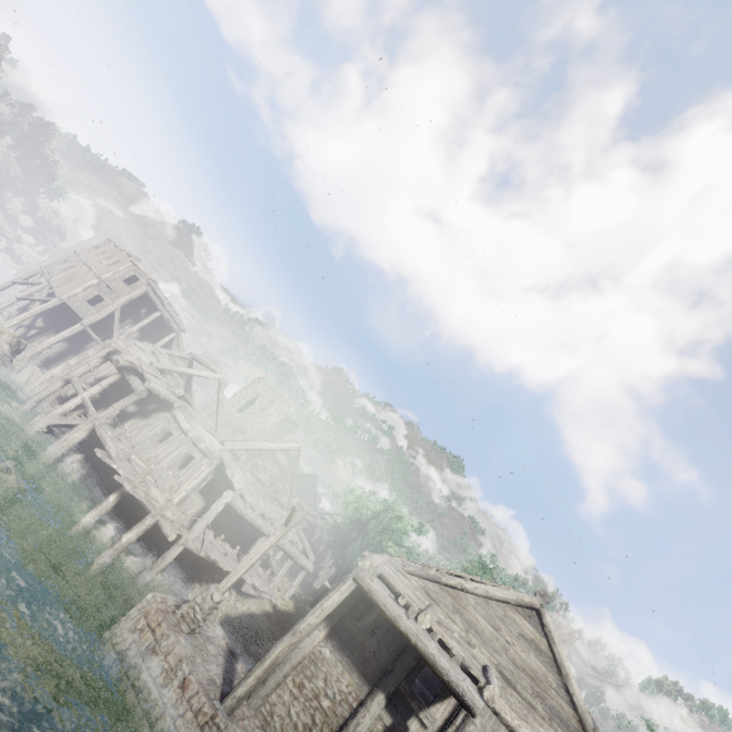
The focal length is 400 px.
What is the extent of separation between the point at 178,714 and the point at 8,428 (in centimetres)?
1404

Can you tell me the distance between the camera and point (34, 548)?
12.5 m

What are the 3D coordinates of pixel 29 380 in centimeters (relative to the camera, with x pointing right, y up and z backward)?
(-2042, -87, -2496)

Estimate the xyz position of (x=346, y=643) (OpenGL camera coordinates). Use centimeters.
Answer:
(-63, -899, -1343)

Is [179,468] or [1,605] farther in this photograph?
[179,468]

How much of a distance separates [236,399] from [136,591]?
1106 inches

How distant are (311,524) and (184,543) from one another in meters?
28.3

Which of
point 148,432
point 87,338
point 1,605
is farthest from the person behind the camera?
point 87,338

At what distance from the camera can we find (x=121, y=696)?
34.8 feet

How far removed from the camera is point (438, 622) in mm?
12534

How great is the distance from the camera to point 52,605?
11.1 m

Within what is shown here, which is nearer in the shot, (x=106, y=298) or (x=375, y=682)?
(x=375, y=682)

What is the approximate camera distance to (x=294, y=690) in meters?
12.8

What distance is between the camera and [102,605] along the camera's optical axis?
13097 mm

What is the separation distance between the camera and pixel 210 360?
246 feet

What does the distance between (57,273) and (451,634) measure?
3740cm

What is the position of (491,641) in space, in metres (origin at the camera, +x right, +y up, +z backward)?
(4.02, -8.82, -13.13)

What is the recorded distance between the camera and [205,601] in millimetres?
12736

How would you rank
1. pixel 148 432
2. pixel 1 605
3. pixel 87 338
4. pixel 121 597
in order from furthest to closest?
pixel 87 338, pixel 148 432, pixel 121 597, pixel 1 605

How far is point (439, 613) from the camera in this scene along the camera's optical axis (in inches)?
537

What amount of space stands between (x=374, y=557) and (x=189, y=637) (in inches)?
232

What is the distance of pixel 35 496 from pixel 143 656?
7.65m
